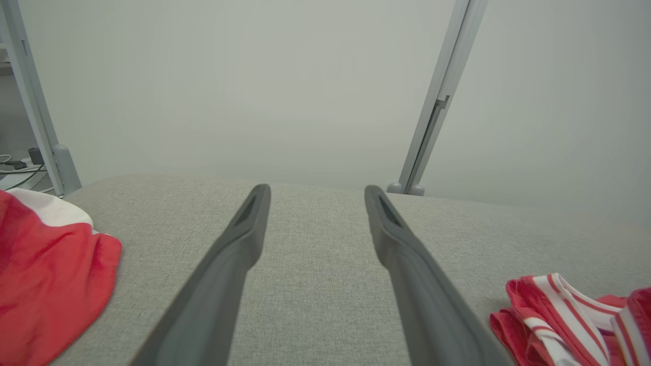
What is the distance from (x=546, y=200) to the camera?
76.7cm

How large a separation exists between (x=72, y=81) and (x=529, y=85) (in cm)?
116.4

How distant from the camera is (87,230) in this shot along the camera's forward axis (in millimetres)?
239

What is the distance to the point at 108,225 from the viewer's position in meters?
0.280

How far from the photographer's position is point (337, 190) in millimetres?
418

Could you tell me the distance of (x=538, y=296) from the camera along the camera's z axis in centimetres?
20.1

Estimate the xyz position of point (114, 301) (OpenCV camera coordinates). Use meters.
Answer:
(-0.177, 0.105, 0.200)

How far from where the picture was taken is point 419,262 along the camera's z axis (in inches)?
2.77

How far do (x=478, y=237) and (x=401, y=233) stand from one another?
0.326 m

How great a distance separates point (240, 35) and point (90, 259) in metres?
0.526

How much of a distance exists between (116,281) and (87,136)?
0.698 meters

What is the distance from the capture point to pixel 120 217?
29.4cm

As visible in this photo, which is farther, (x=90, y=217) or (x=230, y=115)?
(x=230, y=115)

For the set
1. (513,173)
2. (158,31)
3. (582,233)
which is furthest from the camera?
(513,173)

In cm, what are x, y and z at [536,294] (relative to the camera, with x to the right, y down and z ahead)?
(18.0, 10.1, 20.3)

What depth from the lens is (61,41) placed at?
55.5cm

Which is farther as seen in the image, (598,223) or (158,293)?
(598,223)

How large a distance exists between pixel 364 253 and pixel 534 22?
0.666m

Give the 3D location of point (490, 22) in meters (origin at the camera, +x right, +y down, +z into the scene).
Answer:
(0.372, -0.348, 0.539)

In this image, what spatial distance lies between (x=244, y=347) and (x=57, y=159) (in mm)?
903

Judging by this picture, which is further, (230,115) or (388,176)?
(388,176)

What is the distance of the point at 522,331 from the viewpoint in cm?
20.1

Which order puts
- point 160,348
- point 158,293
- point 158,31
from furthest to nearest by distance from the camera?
1. point 158,31
2. point 158,293
3. point 160,348
